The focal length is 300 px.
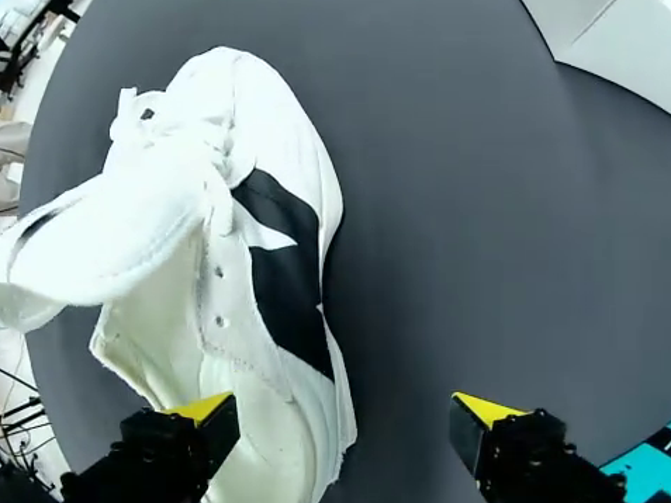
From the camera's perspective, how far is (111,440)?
203mm

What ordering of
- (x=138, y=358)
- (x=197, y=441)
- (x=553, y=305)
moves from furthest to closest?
(x=553, y=305)
(x=138, y=358)
(x=197, y=441)

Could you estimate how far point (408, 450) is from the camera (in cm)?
17.4

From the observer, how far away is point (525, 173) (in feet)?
0.57

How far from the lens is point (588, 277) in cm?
16.4

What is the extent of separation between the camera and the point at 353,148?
0.612 ft

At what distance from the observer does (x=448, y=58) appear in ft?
0.60

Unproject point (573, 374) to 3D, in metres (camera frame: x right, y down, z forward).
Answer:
(0.189, 0.090, 0.162)

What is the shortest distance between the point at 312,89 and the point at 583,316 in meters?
0.26

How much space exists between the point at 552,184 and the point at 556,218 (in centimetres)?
2.5

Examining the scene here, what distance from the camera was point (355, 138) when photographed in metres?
0.19

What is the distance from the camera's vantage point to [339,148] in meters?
0.19

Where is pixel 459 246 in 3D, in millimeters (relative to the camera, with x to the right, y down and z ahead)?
(79, -5, 177)

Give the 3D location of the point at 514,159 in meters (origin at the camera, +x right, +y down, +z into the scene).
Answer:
(0.125, -0.070, 0.175)

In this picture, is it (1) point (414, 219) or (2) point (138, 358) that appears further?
(1) point (414, 219)

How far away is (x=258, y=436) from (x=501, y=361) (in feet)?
0.54

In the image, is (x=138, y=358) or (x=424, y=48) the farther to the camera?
(x=424, y=48)

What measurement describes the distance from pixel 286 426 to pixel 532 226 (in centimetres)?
19.3

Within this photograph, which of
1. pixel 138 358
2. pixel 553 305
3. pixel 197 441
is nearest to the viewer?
pixel 197 441

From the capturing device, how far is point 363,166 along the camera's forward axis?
18.5 centimetres

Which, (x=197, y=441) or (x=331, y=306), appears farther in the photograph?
(x=331, y=306)

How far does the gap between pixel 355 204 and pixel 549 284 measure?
0.485 feet

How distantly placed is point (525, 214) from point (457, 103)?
0.09 m
